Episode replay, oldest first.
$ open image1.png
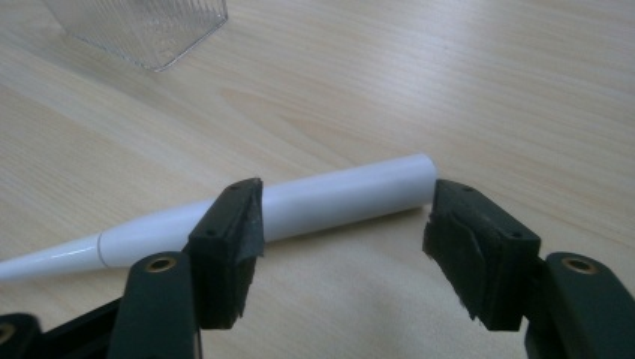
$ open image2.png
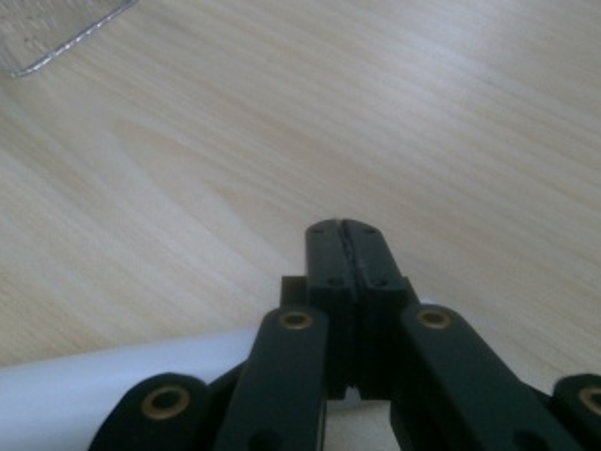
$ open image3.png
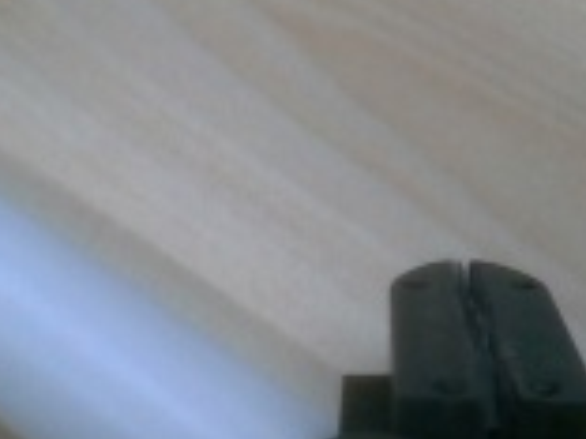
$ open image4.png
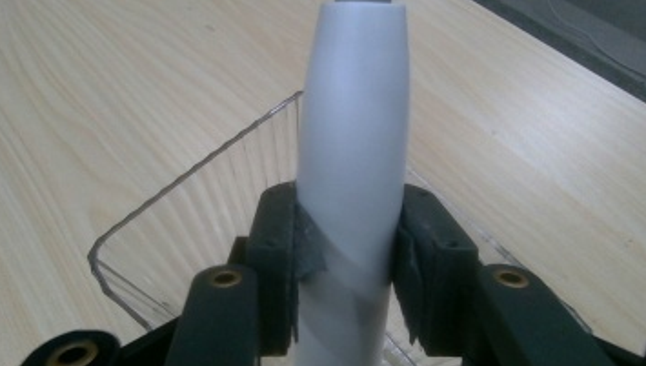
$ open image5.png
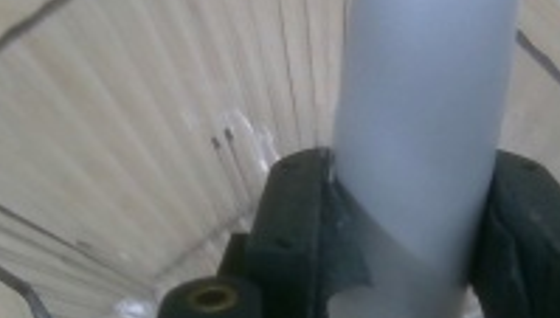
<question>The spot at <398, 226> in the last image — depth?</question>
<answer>86 mm</answer>
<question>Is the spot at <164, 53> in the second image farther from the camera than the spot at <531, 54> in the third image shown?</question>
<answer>Yes</answer>
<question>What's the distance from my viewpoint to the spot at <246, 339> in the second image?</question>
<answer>96 mm</answer>
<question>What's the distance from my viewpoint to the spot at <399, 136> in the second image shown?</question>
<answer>170 mm</answer>
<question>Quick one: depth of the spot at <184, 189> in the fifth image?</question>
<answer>192 mm</answer>
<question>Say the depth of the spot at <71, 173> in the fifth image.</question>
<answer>197 mm</answer>
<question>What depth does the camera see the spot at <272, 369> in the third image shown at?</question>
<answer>127 mm</answer>
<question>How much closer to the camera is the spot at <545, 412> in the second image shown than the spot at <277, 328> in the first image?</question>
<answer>85 mm</answer>
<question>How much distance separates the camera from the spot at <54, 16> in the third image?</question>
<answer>158 mm</answer>
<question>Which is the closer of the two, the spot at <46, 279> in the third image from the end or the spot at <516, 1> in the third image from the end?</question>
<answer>The spot at <46, 279> in the third image from the end</answer>
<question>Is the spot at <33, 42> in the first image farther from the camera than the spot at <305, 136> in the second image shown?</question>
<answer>Yes</answer>
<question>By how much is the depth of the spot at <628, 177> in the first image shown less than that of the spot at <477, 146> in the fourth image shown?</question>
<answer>95 mm</answer>
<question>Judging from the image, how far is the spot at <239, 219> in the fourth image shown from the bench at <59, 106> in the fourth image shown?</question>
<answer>159 mm</answer>
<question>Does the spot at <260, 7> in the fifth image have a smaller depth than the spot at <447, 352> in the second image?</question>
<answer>No</answer>
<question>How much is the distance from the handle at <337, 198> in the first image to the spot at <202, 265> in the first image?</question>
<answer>87 mm</answer>
